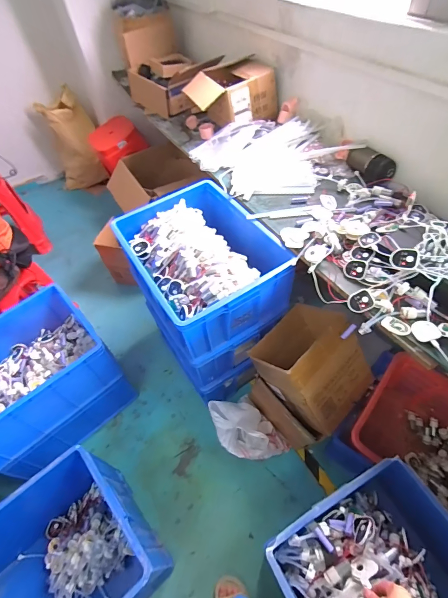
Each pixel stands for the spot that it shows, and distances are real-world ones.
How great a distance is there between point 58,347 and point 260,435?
2.760ft

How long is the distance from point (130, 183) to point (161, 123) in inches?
17.77

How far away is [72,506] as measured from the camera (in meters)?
1.22

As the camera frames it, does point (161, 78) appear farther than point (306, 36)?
Yes

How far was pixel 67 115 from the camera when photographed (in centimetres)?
225.1

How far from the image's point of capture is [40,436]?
3.861 feet

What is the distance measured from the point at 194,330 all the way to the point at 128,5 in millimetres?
1895

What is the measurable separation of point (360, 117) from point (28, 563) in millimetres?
2005

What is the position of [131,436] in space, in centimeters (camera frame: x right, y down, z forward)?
(-40.7, 60.5, 142.8)

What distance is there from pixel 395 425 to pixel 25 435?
1.35 meters

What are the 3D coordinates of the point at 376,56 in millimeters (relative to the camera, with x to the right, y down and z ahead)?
(483, -768, 1028)

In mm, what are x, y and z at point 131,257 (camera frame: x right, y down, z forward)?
(-293, -132, 1028)

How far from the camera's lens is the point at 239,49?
165.6 cm

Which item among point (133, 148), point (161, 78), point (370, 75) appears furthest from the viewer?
point (133, 148)

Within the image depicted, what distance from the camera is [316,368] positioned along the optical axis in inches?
39.05

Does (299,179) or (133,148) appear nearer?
(299,179)

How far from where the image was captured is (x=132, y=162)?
2091 mm

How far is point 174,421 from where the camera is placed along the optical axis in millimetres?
1436

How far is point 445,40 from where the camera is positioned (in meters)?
0.84

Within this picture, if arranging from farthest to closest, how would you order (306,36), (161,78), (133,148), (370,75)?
1. (133,148)
2. (161,78)
3. (306,36)
4. (370,75)

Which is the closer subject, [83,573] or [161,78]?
[83,573]

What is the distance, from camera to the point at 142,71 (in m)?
1.75

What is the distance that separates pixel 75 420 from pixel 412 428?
1.30 m
